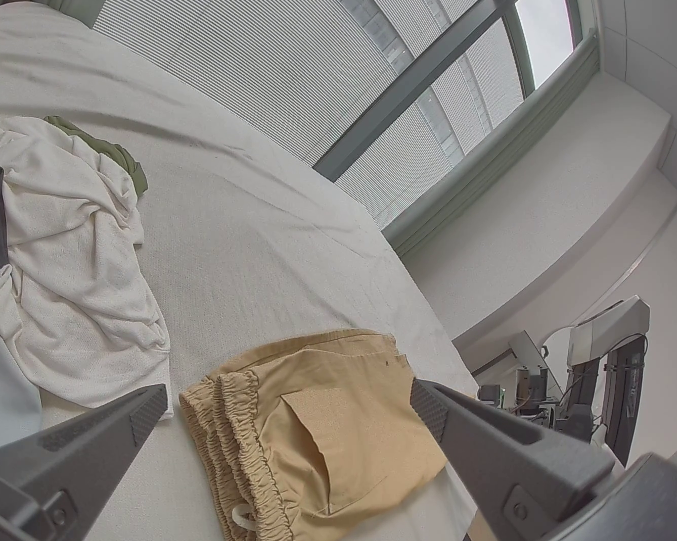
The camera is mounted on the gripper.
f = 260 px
Comparing point (494,358) and point (220,195), the smaller distance from the camera belongs to point (220,195).
Of point (336,437) and point (287,496), the lower depth value goes to point (287,496).
Measured from the camera, point (416,481) is 27.7 centimeters away.
The depth of point (323,88) is 113.4 centimeters.
In camera coordinates, point (375,202) has a depth of 175.2 centimeters.
Going straight from point (375,202) to point (220,195) covers 145.0 centimeters.
Measured in 3D, the distance from point (287,496) to point (323,88) is 145.2 centimeters.
